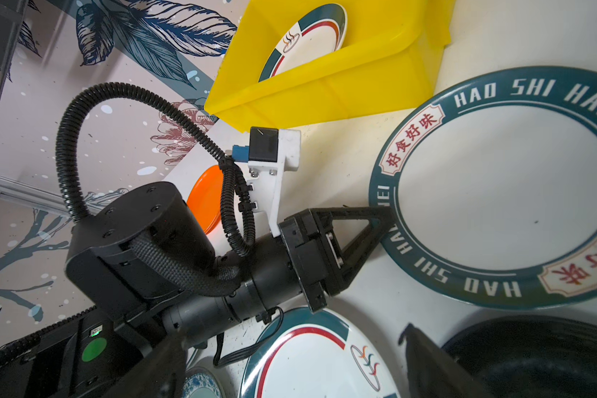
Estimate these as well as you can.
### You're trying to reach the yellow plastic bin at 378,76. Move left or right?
right

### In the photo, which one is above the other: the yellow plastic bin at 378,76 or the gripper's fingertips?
the yellow plastic bin at 378,76

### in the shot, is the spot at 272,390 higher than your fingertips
no

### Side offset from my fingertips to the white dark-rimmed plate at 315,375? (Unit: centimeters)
1.8 cm to the right

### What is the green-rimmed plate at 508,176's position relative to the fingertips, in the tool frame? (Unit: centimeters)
16.5 cm to the right, then 1.9 cm up, then 11.8 cm forward

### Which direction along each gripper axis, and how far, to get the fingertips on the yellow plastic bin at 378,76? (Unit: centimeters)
7.9 cm to the right, then 8.4 cm up, then 20.5 cm forward

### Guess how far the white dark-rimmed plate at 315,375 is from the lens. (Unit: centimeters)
approx. 23.4 cm

